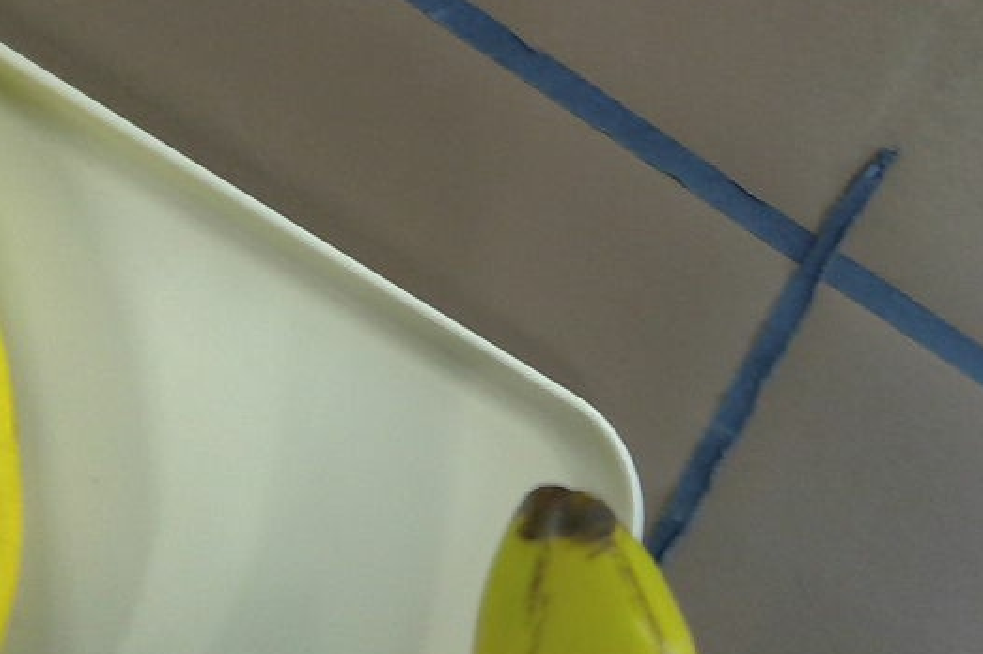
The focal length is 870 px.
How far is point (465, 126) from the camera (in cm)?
23.7
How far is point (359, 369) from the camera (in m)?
0.23
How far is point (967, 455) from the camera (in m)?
0.26
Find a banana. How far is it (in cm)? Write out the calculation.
Pixel: (581, 632)
Edges: (482, 599), (673, 599)
Apparent size = 673 - 482 = 191 px
True size: about 3.1 cm
Depth = focal length * true size / apparent size = 870 * 3.1 / 191 = 14.1 cm
